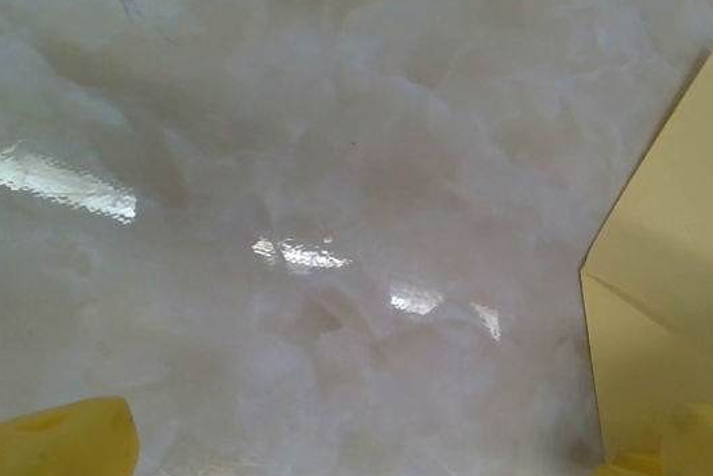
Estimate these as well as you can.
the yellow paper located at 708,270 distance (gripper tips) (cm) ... 16.8
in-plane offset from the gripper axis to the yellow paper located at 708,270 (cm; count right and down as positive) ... [12.2, 3.2]
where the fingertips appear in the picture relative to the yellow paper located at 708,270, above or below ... below
